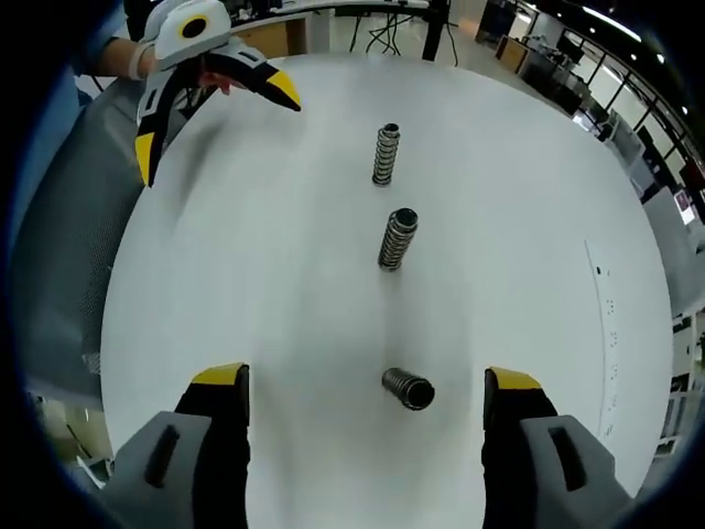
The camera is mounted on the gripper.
Of point <481, 424> and point <304, 97>, which has the smaller depth? Use a full sentence.

Of point <481, 424> and point <304, 97>, the one in front from the camera's view is point <481, 424>.

What's the range from the camera to point <462, 235>? Measure in millimetres. Use a full sentence.

The camera is separated from point <462, 235> by 177 mm.

distance camera point <347, 123>
Measure in millimetres. Use a full sentence.

Point <347, 123> has a depth from the camera of 221 mm.

At what distance from the camera does point <321, 266> appear? Measure in millimetres. Use a full sentence.

The camera sees point <321, 266> at a depth of 162 mm.

distance camera point <529, 355>
Measure in millimetres. Use a full sentence.

The estimated depth of point <529, 355> from the camera is 144 mm.

